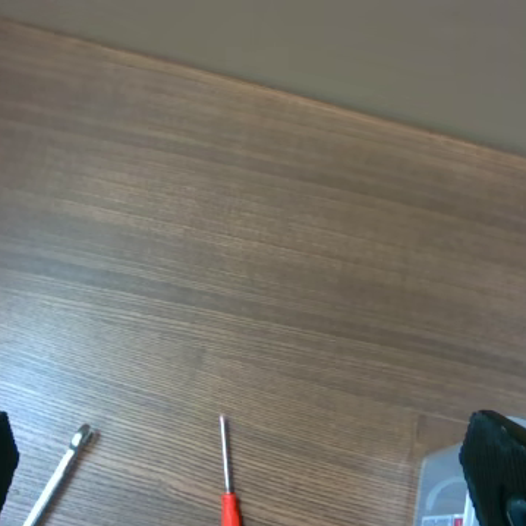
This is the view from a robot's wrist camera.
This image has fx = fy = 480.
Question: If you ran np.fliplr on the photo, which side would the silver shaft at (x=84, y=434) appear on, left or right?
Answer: right

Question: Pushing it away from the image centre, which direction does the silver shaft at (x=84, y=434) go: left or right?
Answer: left

